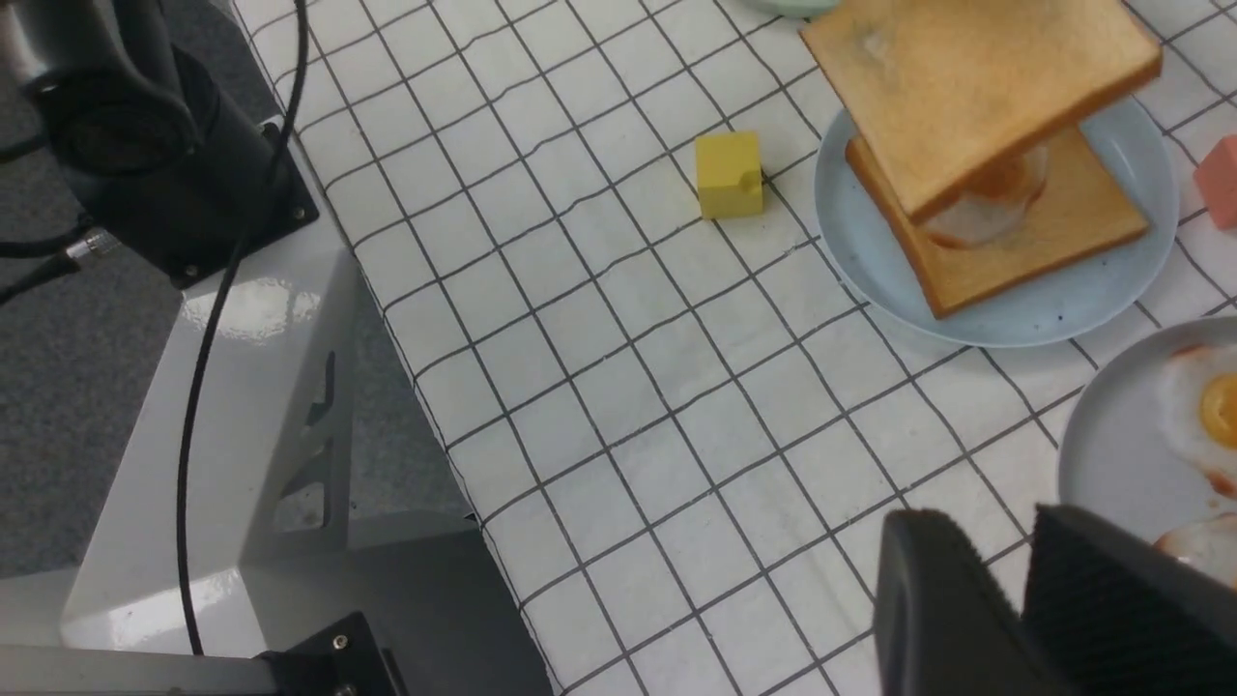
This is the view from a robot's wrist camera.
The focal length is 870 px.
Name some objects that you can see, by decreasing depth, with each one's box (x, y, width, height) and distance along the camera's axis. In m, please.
1. yellow cube: [696, 131, 66, 88], 0.484 m
2. light blue plate: [816, 99, 363, 248], 0.464 m
3. fried egg: [924, 146, 124, 102], 0.463 m
4. bread slice: [846, 127, 303, 191], 0.463 m
5. gray plate: [1058, 317, 179, 224], 0.432 m
6. bread slice: [801, 0, 361, 223], 0.401 m

